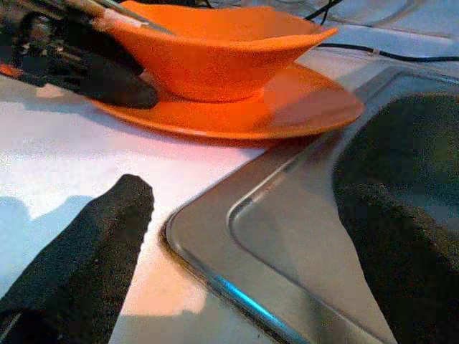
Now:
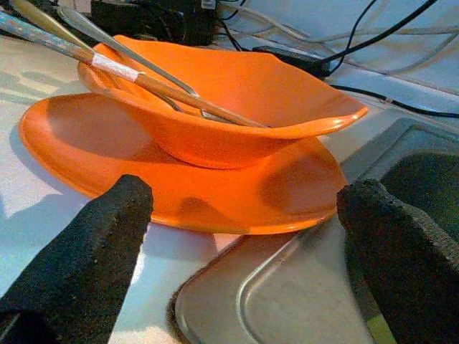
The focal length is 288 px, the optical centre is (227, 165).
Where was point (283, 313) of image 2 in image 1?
[271, 229]
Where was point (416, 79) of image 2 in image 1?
[401, 27]
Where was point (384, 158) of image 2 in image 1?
[372, 102]
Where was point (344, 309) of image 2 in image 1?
[330, 224]
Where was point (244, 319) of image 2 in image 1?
[233, 236]
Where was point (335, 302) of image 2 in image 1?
[321, 219]
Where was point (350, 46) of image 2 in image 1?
[333, 1]
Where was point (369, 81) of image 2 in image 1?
[356, 35]
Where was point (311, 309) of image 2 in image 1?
[298, 225]
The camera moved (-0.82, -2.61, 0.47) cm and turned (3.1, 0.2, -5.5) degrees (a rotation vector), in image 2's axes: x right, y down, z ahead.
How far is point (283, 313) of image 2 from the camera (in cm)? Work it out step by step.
Same point in image 1: (271, 229)
Lens distortion: small
Corrected for the turn = (271, 229) rotated by (-3.1, -0.2, 5.5) degrees = (263, 249)
Disparity in y = 249 - 313 = -64 px
Pixels from centre = 249 - 165 = 84 px
Depth = (focal length * move down - pixels from centre * move ahead) / disparity = (288 * (-2.61) - 84 * 0.47) / (-64) = (-751.68 - 39.48) / (-64) = -791.16 / (-64) = 12.4 cm
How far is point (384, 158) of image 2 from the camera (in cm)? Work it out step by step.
Same point in image 1: (372, 102)
Lens distortion: small
Corrected for the turn = (372, 102) rotated by (-3.1, -0.2, 5.5) degrees = (374, 132)
Disparity in y = 132 - 158 = -26 px
Pixels from centre = 132 - 165 = -33 px
Depth = (focal length * move down - pixels from centre * move ahead) / disparity = (288 * (-2.61) - (-33) * 0.47) / (-26) = (-751.68 - (-15.51)) / (-26) = -736.17 / (-26) = 28.3 cm
